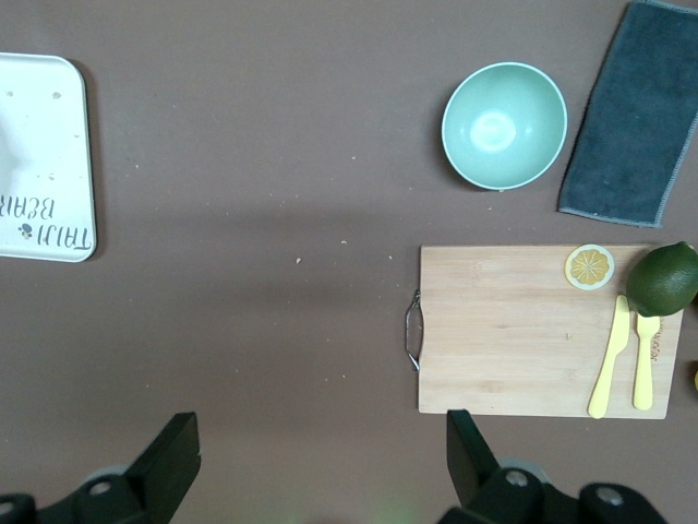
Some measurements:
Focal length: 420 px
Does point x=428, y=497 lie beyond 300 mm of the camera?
yes

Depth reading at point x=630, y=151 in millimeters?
495 mm

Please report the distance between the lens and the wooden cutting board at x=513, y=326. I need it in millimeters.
548 mm

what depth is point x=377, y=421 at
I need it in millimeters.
611 mm

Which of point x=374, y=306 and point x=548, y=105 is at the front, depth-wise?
point x=548, y=105

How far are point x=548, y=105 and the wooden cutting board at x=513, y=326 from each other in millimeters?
271 mm

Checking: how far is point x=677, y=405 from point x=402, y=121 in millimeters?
526 mm

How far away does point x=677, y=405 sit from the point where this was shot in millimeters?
562 mm

